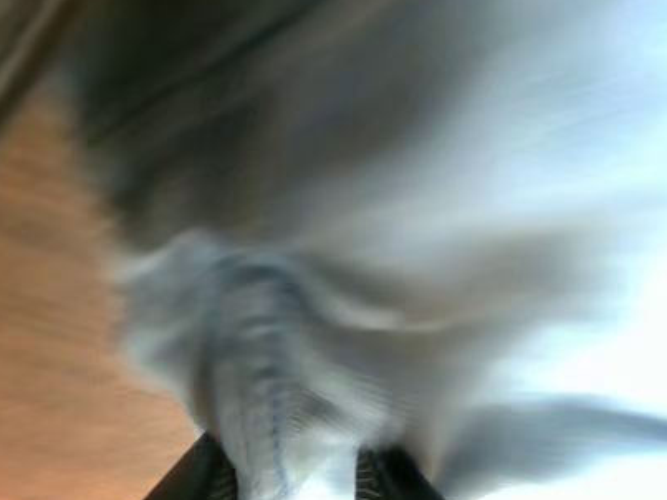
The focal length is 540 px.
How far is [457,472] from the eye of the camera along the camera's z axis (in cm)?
10.5

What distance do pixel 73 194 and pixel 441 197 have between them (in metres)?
0.048

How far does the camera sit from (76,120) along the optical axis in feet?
0.208

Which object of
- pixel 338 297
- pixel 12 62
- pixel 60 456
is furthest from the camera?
pixel 60 456

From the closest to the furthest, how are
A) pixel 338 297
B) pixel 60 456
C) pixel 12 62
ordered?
pixel 12 62 < pixel 338 297 < pixel 60 456

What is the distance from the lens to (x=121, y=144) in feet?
0.215

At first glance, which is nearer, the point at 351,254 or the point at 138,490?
the point at 351,254

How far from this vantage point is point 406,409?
0.310 ft

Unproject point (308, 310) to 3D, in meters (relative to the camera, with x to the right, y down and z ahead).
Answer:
(-0.004, 0.009, 0.082)

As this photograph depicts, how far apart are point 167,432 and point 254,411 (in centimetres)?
2.0

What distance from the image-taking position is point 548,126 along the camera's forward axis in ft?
0.213

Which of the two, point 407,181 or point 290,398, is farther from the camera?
point 290,398

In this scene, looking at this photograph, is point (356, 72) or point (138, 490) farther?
point (138, 490)

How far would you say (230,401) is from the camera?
0.300ft

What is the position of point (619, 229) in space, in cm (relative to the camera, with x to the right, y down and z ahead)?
(3.7, -0.3, 7.3)

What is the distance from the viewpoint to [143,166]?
0.067 meters

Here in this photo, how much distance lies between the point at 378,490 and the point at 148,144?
58 millimetres

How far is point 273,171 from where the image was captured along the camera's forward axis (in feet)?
0.226

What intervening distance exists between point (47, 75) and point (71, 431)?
72 mm

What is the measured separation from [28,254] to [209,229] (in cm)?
2.7

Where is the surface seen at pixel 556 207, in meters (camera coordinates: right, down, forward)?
(0.029, -0.005, 0.071)

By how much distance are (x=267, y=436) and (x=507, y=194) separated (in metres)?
0.060

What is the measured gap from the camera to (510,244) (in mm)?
75
